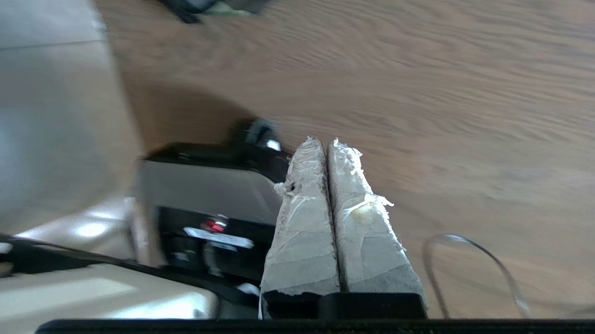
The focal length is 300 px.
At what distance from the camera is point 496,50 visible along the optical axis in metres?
0.463

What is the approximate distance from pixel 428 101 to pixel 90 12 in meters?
0.785

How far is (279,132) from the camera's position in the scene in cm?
67.5

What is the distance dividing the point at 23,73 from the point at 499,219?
130.9 cm

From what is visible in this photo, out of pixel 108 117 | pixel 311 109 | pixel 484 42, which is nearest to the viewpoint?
pixel 484 42

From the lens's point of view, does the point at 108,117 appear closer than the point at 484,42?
No

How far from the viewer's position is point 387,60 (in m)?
0.526

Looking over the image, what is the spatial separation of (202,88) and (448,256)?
68.8 centimetres

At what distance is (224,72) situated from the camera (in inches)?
25.74

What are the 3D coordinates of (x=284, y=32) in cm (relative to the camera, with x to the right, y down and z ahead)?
(-2.7, -25.9, 57.0)

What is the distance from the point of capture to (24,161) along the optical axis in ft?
3.669

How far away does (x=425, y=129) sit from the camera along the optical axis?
55.7 centimetres

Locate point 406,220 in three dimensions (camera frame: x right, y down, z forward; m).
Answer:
(0.244, 0.118, 0.675)

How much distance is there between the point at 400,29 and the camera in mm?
498

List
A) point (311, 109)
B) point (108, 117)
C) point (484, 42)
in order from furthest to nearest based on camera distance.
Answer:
1. point (108, 117)
2. point (311, 109)
3. point (484, 42)

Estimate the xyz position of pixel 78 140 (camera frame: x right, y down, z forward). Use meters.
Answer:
(-0.683, -0.084, 0.927)

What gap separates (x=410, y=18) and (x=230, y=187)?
398 mm

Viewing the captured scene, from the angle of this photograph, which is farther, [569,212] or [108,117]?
[108,117]

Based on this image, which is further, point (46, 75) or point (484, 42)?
point (46, 75)

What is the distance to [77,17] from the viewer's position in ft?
2.366

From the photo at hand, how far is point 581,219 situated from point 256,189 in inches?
23.30

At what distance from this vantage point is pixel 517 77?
1.542ft

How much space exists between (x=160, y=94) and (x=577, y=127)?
843mm
